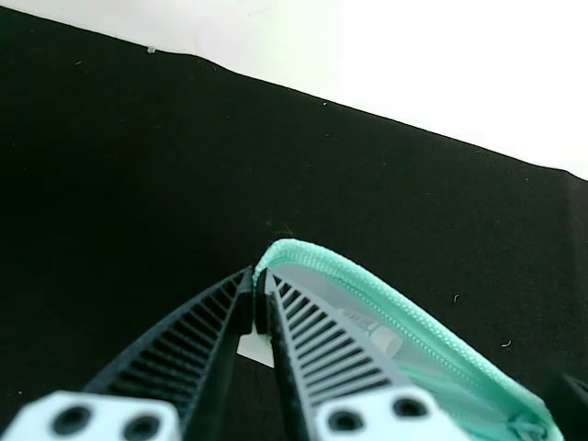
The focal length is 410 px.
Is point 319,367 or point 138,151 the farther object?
point 138,151

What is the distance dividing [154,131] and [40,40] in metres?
0.103

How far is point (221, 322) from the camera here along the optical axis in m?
0.104

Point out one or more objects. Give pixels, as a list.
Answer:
- translucent mint-edged zip pouch [441, 368]

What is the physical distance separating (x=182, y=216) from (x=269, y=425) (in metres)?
0.133

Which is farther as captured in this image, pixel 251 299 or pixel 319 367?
pixel 251 299

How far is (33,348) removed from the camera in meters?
0.229

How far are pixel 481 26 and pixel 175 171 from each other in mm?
277

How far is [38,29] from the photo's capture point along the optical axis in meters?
0.283

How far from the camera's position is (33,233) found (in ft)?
0.805

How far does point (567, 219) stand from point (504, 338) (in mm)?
102

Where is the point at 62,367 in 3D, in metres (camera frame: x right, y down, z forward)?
(-0.126, 0.082, 0.228)

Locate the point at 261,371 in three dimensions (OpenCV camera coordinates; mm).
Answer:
(-18, 86, 234)

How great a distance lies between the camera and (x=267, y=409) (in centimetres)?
23.4

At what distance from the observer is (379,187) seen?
283 millimetres

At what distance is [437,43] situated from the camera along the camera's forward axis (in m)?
0.339

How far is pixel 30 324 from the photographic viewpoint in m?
0.232

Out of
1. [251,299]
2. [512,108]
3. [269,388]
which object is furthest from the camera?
[512,108]
